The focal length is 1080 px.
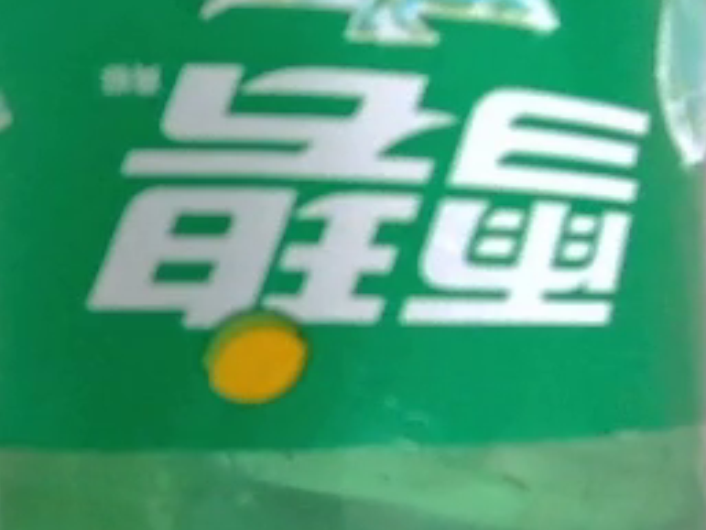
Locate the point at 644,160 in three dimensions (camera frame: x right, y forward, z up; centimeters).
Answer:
(1.6, 6.6, 0.6)

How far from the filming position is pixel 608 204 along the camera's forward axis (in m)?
0.064

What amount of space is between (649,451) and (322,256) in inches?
0.97

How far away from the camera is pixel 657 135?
67 millimetres

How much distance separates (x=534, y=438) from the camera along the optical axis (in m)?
0.060

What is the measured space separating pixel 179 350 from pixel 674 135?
3.3 centimetres

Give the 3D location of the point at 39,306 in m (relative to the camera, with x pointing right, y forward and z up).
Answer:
(-0.015, 0.051, -0.002)

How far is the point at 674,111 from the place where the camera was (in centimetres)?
6.8

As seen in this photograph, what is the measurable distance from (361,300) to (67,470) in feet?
0.055

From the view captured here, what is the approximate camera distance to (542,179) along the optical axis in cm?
6.1

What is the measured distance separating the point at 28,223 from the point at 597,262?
0.032 meters

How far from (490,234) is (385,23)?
0.040 feet

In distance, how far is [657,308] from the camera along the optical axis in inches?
2.65

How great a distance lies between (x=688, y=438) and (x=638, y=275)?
11mm

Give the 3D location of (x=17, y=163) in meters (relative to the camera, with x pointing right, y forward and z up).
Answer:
(-0.016, 0.052, 0.005)

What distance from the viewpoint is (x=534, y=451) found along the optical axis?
6.0cm

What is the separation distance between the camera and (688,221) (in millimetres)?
70

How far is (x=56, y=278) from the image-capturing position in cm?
5.1
